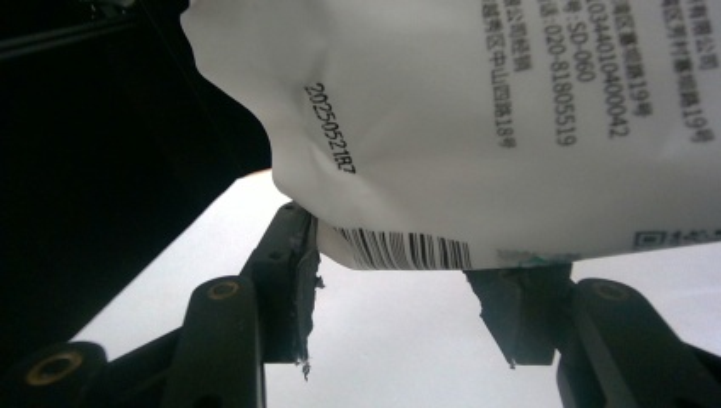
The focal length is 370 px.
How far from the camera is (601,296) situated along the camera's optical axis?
0.067 meters

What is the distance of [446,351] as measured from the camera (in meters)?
0.188

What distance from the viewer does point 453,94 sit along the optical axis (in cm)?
6.7

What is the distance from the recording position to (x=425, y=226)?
7.8 cm

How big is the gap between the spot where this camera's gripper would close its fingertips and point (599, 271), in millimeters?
147

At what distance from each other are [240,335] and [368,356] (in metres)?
0.158

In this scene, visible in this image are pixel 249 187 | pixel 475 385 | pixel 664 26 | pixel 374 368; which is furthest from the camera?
pixel 249 187

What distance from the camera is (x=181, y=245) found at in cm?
42.4

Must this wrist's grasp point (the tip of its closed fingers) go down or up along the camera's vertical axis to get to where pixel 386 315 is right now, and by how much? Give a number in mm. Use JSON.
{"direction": "down", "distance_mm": 59}

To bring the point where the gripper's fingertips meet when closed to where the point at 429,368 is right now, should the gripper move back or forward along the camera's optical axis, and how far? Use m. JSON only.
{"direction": "forward", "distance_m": 0.072}

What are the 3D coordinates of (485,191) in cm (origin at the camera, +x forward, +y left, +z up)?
(7.1, -2.4, 0.3)

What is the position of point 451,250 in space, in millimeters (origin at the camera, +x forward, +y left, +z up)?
(78, -20, -10)

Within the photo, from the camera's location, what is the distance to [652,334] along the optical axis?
2.32 inches

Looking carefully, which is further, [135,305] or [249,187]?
[249,187]

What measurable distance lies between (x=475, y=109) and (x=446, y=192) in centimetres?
1.7

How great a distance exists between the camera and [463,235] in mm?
76

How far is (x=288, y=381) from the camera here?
21.0 centimetres

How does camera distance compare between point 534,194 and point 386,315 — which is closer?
point 534,194

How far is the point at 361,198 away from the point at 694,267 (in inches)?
7.45

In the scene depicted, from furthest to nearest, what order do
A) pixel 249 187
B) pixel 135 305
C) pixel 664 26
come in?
1. pixel 249 187
2. pixel 135 305
3. pixel 664 26

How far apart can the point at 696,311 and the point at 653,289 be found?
0.017m

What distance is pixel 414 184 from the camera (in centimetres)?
7.6

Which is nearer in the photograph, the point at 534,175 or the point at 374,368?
the point at 534,175

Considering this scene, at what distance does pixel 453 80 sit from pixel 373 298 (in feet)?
0.634

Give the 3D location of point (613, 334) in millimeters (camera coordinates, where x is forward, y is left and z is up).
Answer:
(59, -41, -21)

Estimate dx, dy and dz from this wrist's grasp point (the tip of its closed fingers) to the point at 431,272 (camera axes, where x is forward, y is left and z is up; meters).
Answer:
(0.128, -0.038, -0.036)
